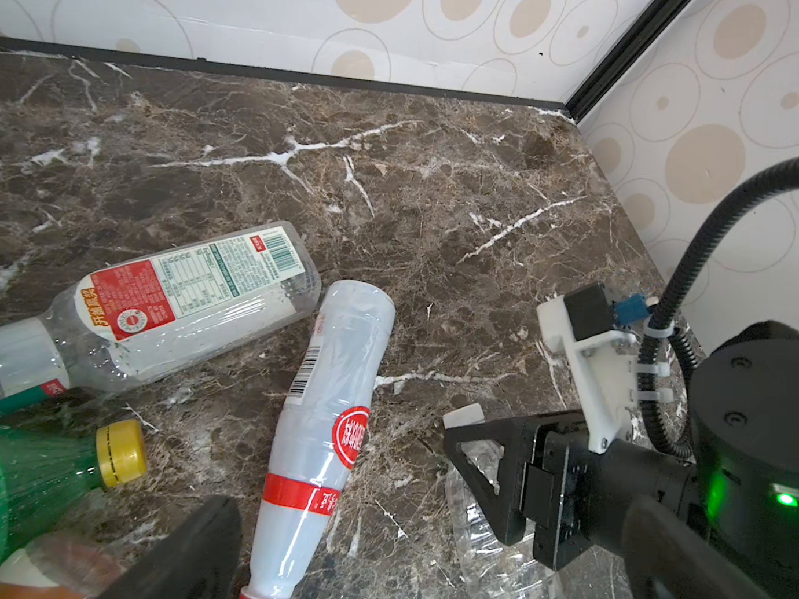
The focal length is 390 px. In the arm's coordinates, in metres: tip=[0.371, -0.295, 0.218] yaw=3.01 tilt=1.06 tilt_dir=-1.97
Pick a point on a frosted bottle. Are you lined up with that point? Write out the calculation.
Frosted bottle: at (325, 416)
Spot straight below the gripper: (307, 531)
Gap right in the picture ~ -0.001 m
Gap up in the picture ~ 0.058 m
Picture right, in the arm's axes = (cos(yaw), sin(yaw)) = (cos(3.01), sin(3.01)) = (-0.991, 0.131)
Picture up, in the arm's axes = (-sin(yaw), cos(yaw)) = (-0.131, -0.991)
Move = gap right * picture right + gap up * picture up = -0.001 * (-0.991, 0.131) + 0.058 * (-0.131, -0.991) = (-0.007, -0.058) m
Goal = tip + move = (0.371, -0.295) + (-0.007, -0.058) = (0.364, -0.353) m
Distance to move = sqrt((-0.007)**2 + (-0.058)**2) = 0.058 m
Lined up (within 0.02 m)? 0.058 >= 0.02, so no
